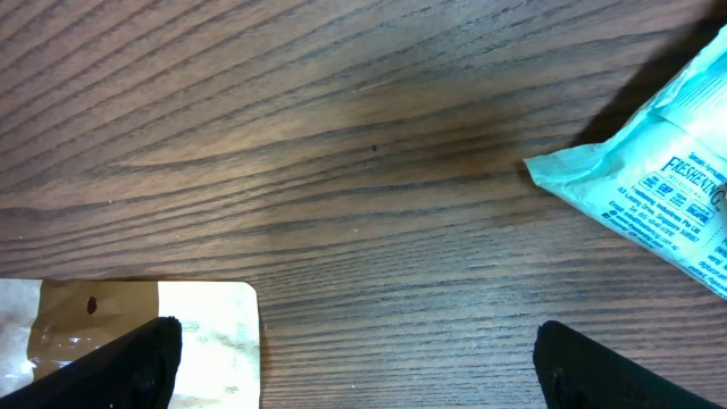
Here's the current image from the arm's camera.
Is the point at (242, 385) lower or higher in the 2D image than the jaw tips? Lower.
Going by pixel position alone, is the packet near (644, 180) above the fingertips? Yes.
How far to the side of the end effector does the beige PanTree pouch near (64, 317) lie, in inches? Left 5.7 in.
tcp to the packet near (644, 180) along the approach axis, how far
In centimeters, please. 1.3 cm.
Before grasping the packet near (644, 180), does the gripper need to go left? No.
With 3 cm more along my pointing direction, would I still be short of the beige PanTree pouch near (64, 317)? Yes.
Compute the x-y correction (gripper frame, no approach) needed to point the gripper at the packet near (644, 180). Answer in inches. Right 2.8 in, then up 1.5 in.
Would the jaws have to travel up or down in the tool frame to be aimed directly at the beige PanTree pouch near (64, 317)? Down.
